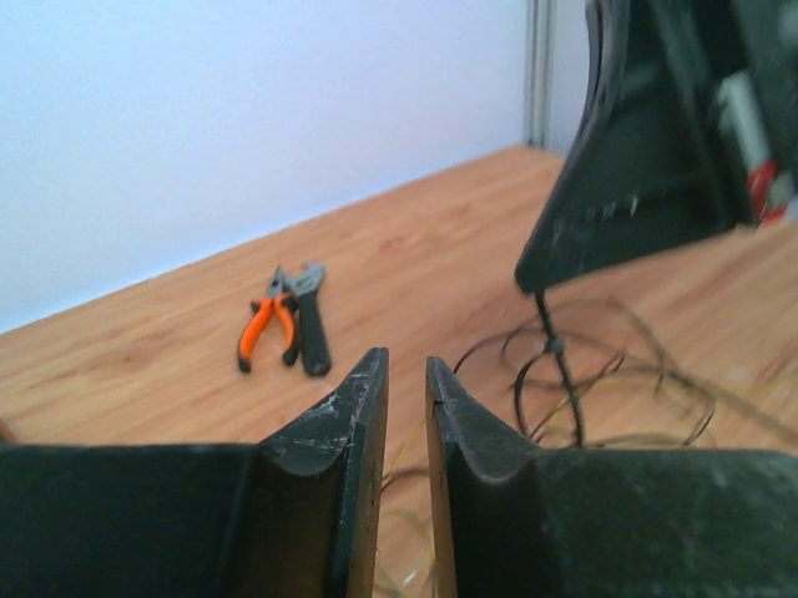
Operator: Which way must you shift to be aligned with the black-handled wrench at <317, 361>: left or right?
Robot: left
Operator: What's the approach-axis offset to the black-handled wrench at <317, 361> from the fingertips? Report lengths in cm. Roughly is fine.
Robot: 15 cm
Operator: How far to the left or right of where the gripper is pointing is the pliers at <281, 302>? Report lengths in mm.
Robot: 129 mm left
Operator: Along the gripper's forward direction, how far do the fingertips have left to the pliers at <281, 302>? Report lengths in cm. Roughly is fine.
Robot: 23 cm
